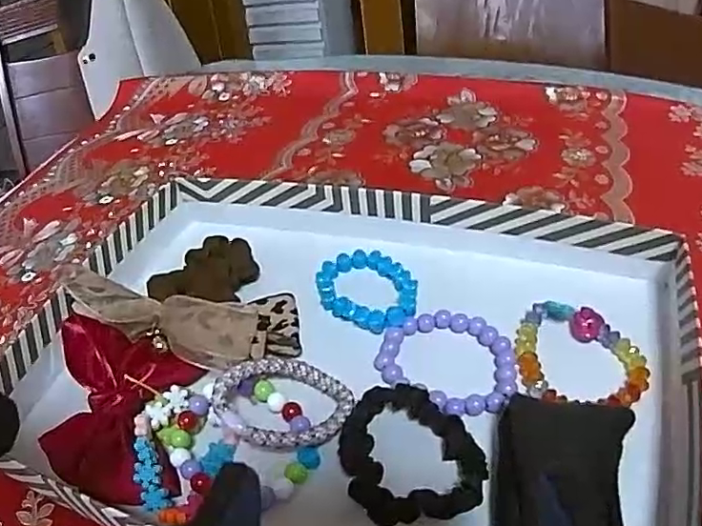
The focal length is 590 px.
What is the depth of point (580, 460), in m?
0.204
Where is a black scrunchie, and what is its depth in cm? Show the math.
Pixel: (359, 437)
Endpoints: (340, 462), (477, 444)
Apparent span = √((477 − 340)² + (462 − 444)²) = 138 px
True span ≈ 5.8 cm
Distance = focal length × true span ÷ apparent span = 590 × 5.8 ÷ 138 = 24.8 cm
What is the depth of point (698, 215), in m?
0.362
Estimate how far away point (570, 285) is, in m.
0.315
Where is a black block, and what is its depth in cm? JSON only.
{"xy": [560, 448], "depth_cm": 21.1}
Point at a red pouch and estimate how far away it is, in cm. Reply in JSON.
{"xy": [100, 398], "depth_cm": 25.2}
